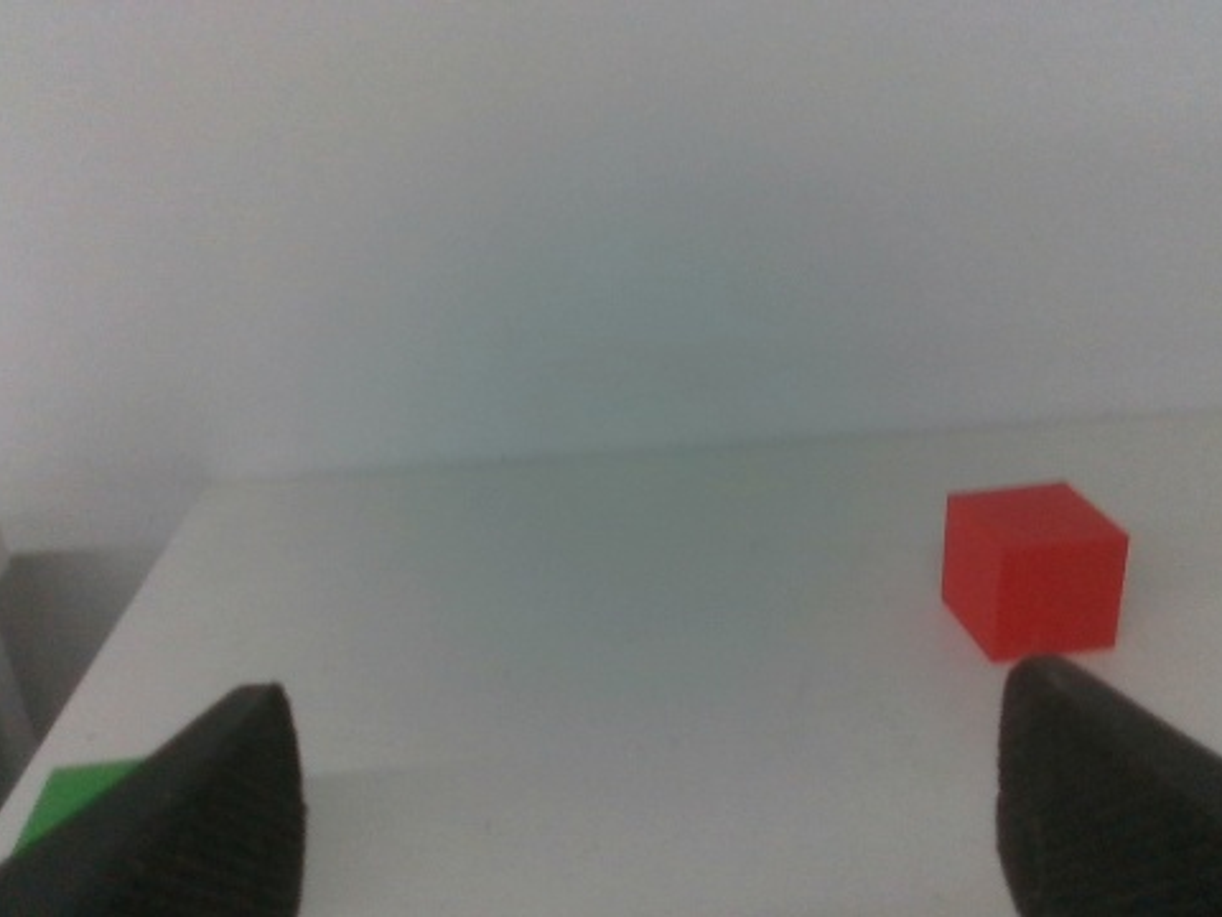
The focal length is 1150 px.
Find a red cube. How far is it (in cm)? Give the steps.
Location: (1034, 571)
Endpoints: (943, 571), (1123, 571)
Size in the image = 1123 − 943 = 180 px
True size ≈ 7.0 cm
Depth = focal length × true size / size in the image = 1150 × 7.0 / 180 = 44.7 cm
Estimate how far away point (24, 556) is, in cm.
68.5
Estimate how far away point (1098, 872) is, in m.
0.097
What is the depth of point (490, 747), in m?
0.429
